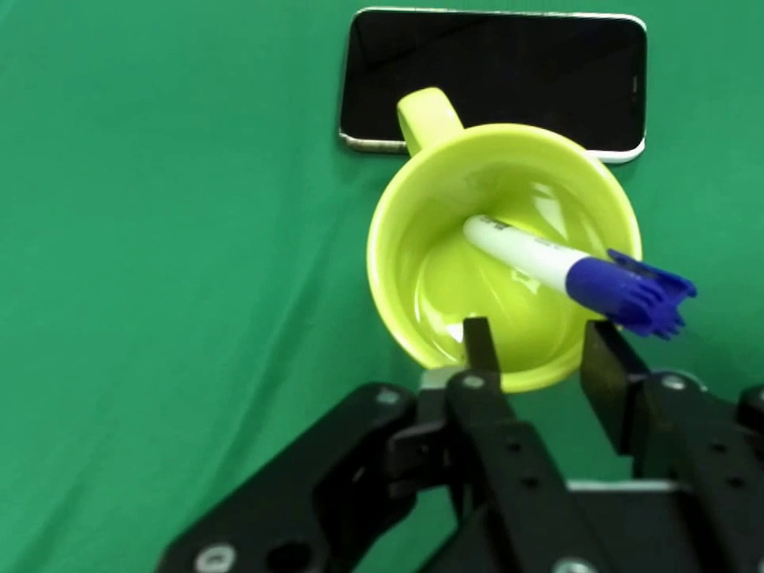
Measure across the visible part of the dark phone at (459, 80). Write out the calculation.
Physical size ≈ 14.6 cm
Edges: (345, 76), (644, 89)
Size in pixels = √((644 − 345)² + (89 − 76)²) = 299 px
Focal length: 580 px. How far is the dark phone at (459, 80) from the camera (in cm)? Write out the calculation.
Distance = focal length × physical size ÷ size in pixels = 580 × 14.6 ÷ 299 = 28.3 cm
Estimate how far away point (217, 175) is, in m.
0.292
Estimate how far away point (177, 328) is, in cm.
27.9
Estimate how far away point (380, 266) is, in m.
0.176
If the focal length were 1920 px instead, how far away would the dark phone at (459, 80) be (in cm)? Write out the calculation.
Distance = focal length × physical size ÷ size in pixels = 1920 × 14.6 ÷ 299 = 93.8 cm
